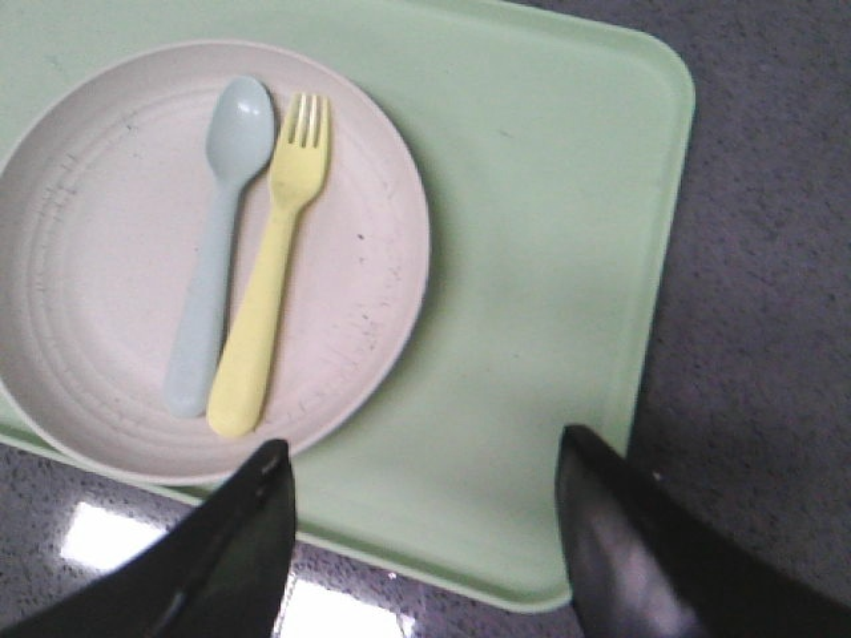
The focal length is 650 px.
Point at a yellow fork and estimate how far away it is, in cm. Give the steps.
Position in the image: (302, 149)
Edge pixels: (227, 437), (317, 96)
Size in the image = sqrt((317 - 227)^2 + (437 - 96)^2) = 353 px
True size ≈ 16.3 cm
Depth = focal length * true size / size in the image = 650 * 16.3 / 353 = 30.0 cm
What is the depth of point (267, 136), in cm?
31.3
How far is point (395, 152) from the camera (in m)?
0.297
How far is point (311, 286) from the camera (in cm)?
30.1
